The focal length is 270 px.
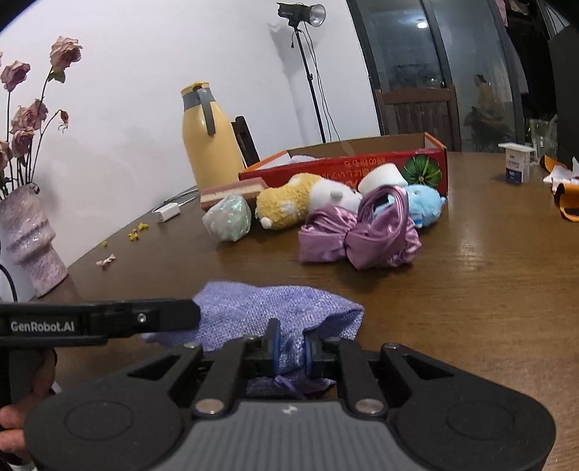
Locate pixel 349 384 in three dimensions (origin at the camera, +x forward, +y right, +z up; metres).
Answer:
(0.062, 0.016, -0.039)

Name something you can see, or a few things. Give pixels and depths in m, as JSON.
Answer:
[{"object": "satin bow", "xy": [359, 236], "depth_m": 0.216}, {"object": "blue plush", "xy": [423, 205], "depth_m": 0.257}]

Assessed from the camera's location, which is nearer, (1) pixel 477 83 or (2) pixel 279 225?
(2) pixel 279 225

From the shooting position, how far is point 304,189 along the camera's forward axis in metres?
0.345

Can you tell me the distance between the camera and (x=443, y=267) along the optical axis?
8.10 inches

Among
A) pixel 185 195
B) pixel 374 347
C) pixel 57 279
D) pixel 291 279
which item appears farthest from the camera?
pixel 185 195

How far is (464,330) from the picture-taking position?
14.1 cm

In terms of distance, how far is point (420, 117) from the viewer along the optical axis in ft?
3.693

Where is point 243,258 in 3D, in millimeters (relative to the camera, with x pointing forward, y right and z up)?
(312, -53, -26)

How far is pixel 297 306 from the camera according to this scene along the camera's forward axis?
0.470 ft

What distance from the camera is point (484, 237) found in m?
0.228

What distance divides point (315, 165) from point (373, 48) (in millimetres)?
1907

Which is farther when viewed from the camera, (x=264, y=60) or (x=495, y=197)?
(x=264, y=60)

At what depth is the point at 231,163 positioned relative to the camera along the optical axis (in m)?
0.682

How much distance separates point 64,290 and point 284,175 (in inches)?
19.26

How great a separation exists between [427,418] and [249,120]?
1.544m

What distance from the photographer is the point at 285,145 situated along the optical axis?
179.3 centimetres

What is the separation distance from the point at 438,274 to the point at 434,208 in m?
0.088
